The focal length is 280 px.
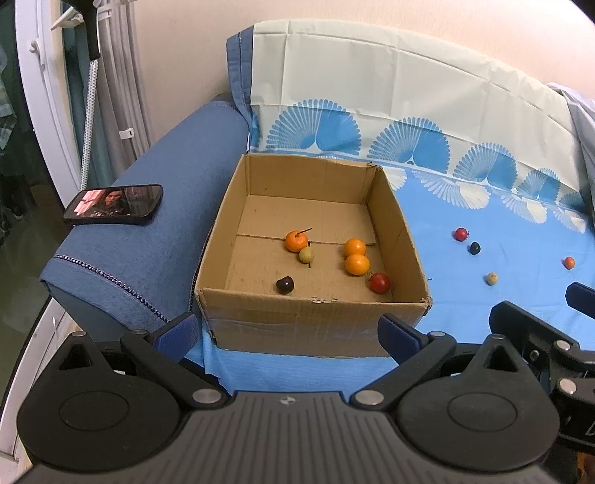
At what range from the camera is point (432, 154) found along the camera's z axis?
73.9 centimetres

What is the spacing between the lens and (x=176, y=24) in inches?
26.84

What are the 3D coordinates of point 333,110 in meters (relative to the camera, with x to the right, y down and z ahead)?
(0.120, -0.387, 0.702)

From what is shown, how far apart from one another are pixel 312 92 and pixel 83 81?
2.307 ft

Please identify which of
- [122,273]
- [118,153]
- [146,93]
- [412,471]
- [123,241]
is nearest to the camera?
[412,471]

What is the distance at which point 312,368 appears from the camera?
37.1 centimetres

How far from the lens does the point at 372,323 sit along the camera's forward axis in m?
0.32

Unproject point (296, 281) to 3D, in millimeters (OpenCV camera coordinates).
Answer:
(10, 52, 448)

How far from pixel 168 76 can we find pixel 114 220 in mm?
831

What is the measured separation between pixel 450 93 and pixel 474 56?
167mm

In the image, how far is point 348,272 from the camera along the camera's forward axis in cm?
46.4

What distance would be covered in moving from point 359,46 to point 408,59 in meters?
0.14

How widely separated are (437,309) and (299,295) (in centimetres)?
25.4

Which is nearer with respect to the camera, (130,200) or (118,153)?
(130,200)

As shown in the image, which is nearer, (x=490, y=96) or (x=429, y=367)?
(x=429, y=367)

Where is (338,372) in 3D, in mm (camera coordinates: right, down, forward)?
(69, 178, 367)

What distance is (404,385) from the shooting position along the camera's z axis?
0.202 ft

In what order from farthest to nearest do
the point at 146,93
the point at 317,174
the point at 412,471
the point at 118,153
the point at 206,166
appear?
the point at 146,93
the point at 118,153
the point at 317,174
the point at 206,166
the point at 412,471

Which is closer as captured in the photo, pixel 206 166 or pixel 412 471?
pixel 412 471

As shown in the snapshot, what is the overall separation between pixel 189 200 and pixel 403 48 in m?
0.70

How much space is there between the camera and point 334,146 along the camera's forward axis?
0.76 m

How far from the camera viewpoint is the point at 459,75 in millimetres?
585

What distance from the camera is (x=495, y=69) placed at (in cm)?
54.3
